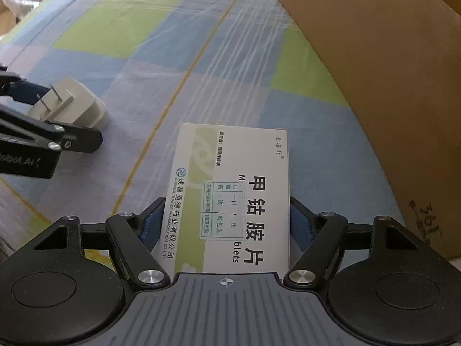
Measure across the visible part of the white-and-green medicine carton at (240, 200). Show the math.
True size ≈ 6.3 cm
Edges: (166, 200), (289, 200)
Size in the image = 289 − 166 = 123 px
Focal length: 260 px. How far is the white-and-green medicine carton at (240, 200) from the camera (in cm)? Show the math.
Depth = focal length × true size / size in the image = 260 × 6.3 / 123 = 13.3 cm
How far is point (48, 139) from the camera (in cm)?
12.5
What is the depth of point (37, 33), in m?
0.308
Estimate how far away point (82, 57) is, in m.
0.259
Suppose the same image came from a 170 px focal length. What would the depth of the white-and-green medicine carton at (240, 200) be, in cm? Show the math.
Depth = focal length × true size / size in the image = 170 × 6.3 / 123 = 8.7 cm
